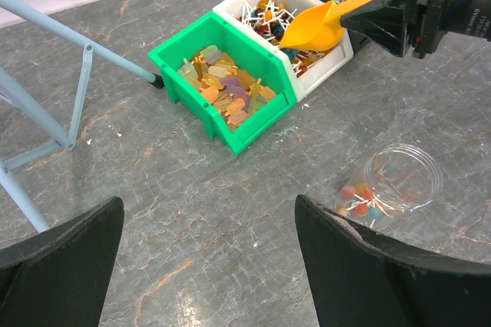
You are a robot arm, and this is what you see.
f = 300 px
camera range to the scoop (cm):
36.9
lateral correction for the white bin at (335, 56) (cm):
right by 18.2
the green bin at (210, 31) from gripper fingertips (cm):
36.5
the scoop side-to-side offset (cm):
right by 13.3
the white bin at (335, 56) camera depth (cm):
42.6
